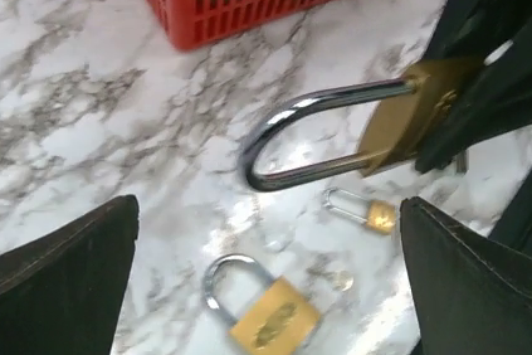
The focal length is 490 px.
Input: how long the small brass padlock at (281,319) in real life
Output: Approximately 10.2 centimeters.
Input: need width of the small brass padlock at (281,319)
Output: Probably around 6.4 centimeters.
